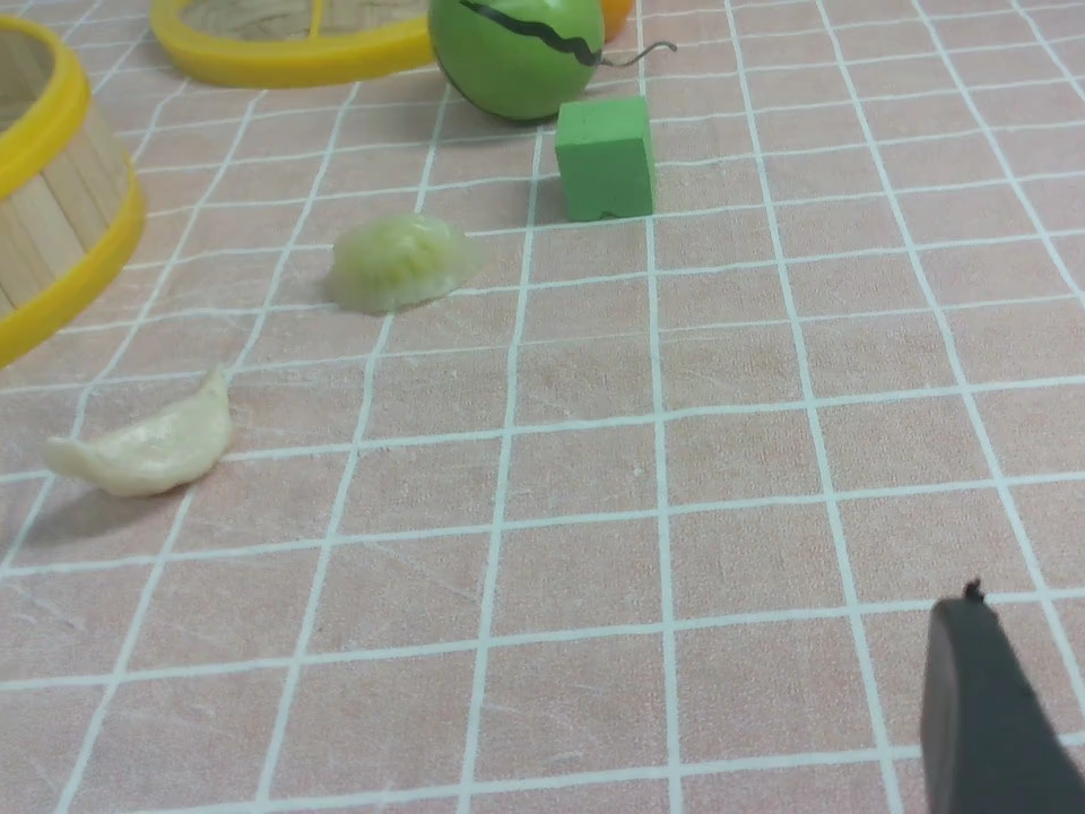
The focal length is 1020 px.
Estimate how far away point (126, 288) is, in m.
0.401
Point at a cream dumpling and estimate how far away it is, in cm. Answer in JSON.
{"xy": [149, 446], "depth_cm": 30.7}
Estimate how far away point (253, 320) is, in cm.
37.9
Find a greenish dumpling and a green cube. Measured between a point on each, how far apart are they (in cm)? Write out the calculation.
Greenish dumpling: pixel (404, 262), depth ≈ 37.2 cm
Green cube: pixel (606, 156), depth ≈ 38.9 cm
Offset across the image ≈ 8.4 cm
Depth offset = 38.9 - 37.2 = 1.7 cm
Total distance = √(offset across the image² + depth offset²) = √(8.4² + 1.7²) = 8.6 cm
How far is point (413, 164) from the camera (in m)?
0.453
